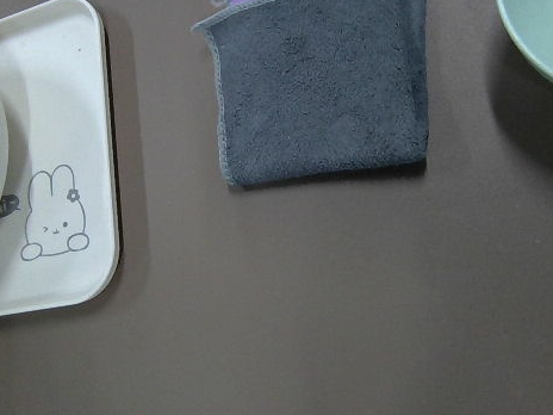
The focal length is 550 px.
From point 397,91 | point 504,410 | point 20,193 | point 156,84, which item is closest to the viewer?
point 504,410

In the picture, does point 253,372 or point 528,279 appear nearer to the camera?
point 528,279

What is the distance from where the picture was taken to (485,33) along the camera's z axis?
297mm

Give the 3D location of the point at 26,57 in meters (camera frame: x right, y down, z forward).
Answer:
(-0.190, -0.114, 0.424)

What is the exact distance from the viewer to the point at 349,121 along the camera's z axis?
31.2 cm

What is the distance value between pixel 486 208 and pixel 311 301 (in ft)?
0.362

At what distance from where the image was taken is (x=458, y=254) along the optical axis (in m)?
0.291

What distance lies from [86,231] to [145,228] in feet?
0.155

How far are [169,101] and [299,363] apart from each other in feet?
0.620

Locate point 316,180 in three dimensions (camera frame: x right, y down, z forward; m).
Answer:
(0.024, -0.016, 0.326)

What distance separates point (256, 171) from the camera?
0.329 m

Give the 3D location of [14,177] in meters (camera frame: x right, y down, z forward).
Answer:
(-0.193, -0.023, 0.415)

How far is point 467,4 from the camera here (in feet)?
0.995

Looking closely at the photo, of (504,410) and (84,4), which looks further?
(84,4)

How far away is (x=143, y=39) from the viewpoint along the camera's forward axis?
0.386m

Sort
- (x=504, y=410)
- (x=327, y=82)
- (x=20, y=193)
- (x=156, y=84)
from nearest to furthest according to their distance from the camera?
(x=504, y=410)
(x=327, y=82)
(x=156, y=84)
(x=20, y=193)

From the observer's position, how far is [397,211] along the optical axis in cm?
30.6

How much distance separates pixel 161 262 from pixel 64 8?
20.9cm

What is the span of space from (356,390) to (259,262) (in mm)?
91

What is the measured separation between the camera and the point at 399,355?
298 millimetres

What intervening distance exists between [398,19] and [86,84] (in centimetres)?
22.6

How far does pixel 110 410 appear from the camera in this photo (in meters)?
0.363

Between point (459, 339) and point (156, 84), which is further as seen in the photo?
point (156, 84)
